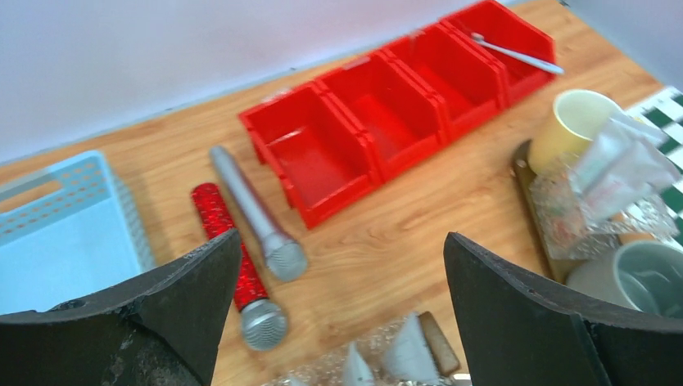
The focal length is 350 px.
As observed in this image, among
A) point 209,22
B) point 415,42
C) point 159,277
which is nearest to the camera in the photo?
point 159,277

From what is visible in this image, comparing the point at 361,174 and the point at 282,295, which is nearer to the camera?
the point at 282,295

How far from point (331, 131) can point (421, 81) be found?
14.8 cm

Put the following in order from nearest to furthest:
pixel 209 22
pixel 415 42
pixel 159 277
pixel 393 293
pixel 159 277, pixel 393 293, pixel 209 22, pixel 415 42

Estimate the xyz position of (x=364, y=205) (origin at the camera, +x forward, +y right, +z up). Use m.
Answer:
(0.498, 0.032, -0.018)

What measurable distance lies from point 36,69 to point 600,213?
718 millimetres

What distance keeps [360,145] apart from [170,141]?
12.42 inches

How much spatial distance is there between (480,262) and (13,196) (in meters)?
0.585

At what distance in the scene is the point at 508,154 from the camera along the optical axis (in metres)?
0.538

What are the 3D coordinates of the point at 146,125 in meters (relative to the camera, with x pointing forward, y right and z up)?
(0.581, -0.320, 0.111)

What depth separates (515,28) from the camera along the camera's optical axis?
59.0 cm

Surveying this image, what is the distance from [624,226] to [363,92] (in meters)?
0.397

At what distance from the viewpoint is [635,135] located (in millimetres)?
324

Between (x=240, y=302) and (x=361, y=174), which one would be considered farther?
(x=361, y=174)

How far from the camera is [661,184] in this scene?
308mm

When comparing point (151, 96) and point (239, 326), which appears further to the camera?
point (151, 96)

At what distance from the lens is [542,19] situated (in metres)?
0.704

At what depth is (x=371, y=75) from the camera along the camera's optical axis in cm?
56.1

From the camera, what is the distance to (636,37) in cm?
68.3

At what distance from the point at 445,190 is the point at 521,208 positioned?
10.7 centimetres

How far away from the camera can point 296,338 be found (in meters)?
0.411

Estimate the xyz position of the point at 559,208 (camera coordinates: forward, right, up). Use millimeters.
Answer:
(407, 255, -19)

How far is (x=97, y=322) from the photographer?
0.201ft
